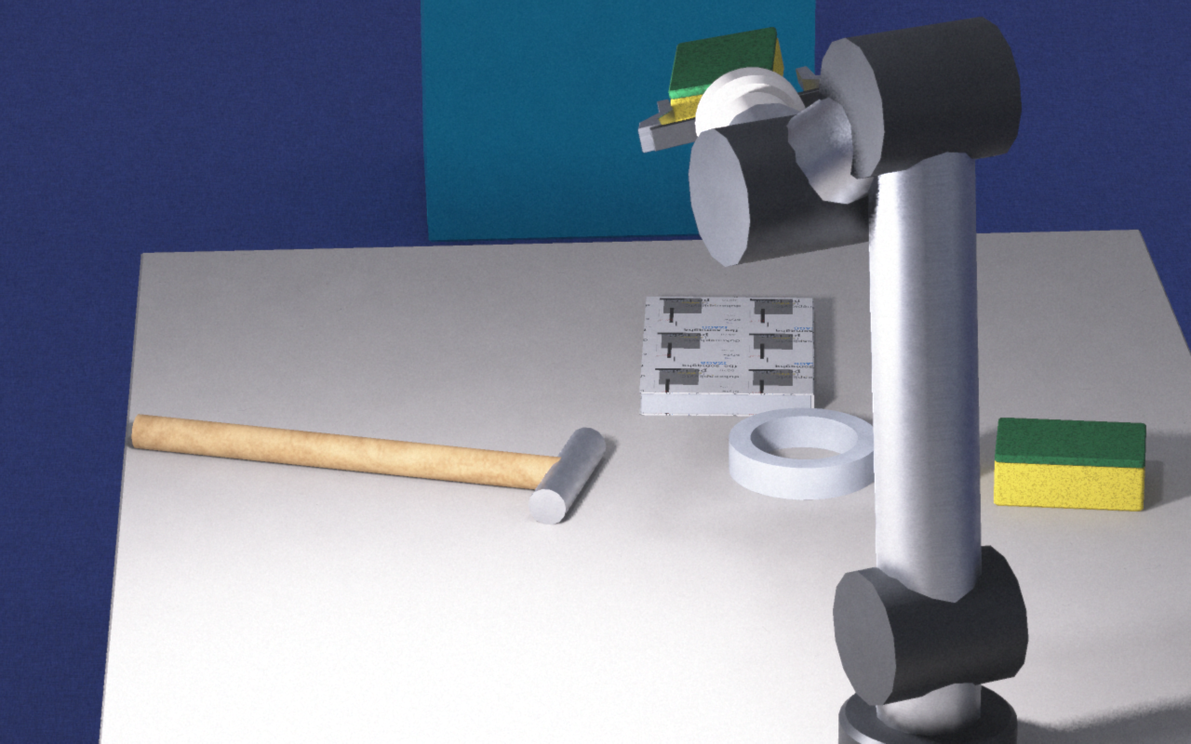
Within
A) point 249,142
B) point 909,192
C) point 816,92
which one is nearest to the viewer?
point 909,192

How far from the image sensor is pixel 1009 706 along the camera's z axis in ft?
10.276

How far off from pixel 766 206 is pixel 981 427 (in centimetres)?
66.8

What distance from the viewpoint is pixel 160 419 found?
140.80 inches

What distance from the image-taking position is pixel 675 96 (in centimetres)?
321.6

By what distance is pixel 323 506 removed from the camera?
3.499 m

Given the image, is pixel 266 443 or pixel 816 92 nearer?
pixel 816 92

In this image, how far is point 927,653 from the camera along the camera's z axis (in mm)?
3057

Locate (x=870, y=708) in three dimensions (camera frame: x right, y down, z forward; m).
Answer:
(0.171, 0.210, 3.131)

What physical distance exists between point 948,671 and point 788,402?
594 mm

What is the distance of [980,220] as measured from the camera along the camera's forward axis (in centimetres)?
565.9

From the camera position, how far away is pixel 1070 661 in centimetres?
326.9

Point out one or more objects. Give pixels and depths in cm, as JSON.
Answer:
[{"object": "sponge", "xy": [1070, 464], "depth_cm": 347.4}]

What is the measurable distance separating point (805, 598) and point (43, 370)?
6.729 ft

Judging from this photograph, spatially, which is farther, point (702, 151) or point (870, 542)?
point (870, 542)

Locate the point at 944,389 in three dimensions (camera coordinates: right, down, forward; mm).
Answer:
(210, 10, 3021)

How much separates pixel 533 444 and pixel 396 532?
176mm

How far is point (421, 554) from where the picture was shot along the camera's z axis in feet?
11.237
